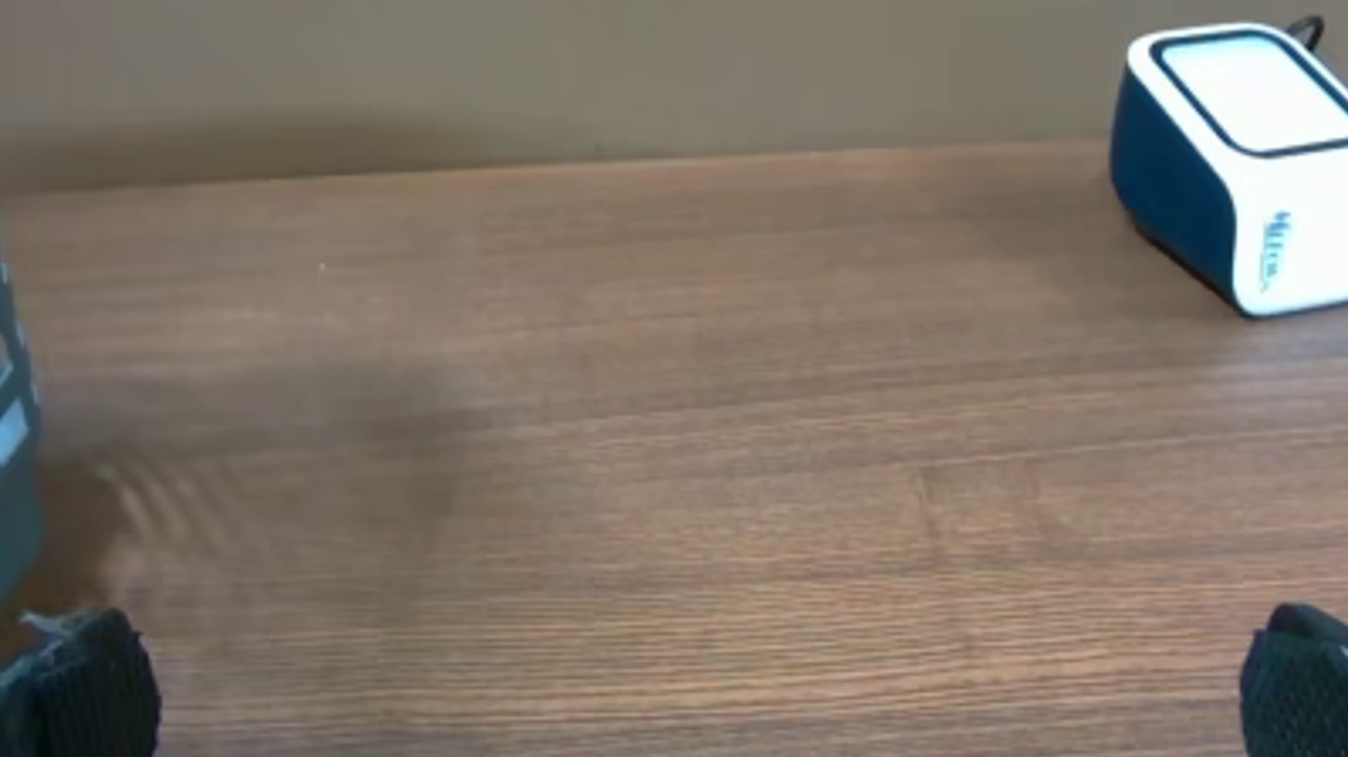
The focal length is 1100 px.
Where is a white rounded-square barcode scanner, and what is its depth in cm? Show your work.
Position in the image: (1268, 187)
Edge pixels: (1172, 251), (1342, 87)
Size in pixels = √((1342 - 1172)² + (251 - 87)²) = 236 px
Actual size ≈ 10.0 cm
Distance from the camera = focal length · actual size / size in pixels = 1100 · 10.0 / 236 = 46.6 cm
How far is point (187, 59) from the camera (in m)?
0.59
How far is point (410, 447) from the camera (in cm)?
40.2
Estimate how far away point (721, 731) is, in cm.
29.2
